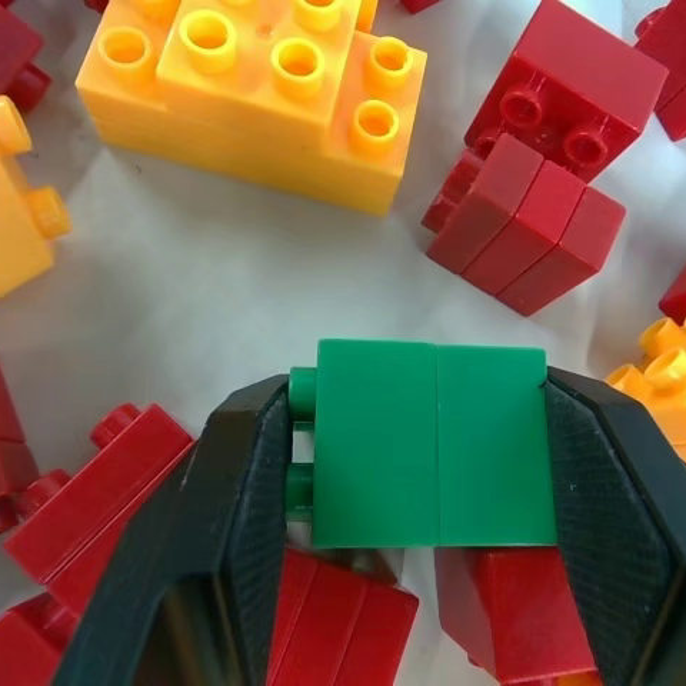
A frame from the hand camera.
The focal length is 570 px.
Can you estimate how wide the green block located at (493, 439) actually is, in cm?
Answer: 1.8 cm
Guess how far the green block located at (493, 439) is from the lens. (Unit: cm)
Answer: 9.3 cm
What's the span of the green block located at (493, 439) along its longest direction, in cm?
Answer: 3.2 cm
